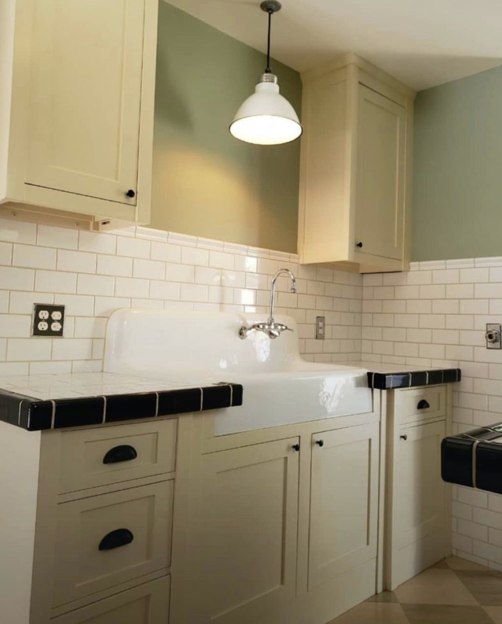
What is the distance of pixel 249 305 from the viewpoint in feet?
8.78

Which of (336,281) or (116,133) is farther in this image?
(336,281)

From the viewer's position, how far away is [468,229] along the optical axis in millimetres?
2923

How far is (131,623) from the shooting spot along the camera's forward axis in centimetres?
147

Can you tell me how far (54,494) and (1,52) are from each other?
1282 mm

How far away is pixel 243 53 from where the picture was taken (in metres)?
2.71

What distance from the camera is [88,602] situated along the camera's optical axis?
53.8 inches

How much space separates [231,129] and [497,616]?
228 cm

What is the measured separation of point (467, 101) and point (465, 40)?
1.36 feet

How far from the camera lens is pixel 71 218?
1.97 m

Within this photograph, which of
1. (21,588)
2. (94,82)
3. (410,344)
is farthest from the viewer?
(410,344)

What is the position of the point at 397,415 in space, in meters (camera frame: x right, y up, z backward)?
(0.65, -0.46, -2.45)

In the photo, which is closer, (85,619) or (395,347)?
(85,619)

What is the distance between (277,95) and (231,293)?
895 mm

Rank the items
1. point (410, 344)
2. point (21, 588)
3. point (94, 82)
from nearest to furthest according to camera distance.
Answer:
1. point (21, 588)
2. point (94, 82)
3. point (410, 344)

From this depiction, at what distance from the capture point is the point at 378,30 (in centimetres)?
255

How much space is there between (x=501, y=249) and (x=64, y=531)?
2.41 metres

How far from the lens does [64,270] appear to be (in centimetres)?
199

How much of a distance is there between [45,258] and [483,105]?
2.35 m

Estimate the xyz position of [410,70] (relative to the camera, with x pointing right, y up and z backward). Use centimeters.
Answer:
(85, 129, -292)

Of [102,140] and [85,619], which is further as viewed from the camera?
[102,140]

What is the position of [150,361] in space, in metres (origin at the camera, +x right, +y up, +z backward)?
(-0.39, -0.19, -2.14)

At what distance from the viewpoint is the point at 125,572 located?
1.44 meters
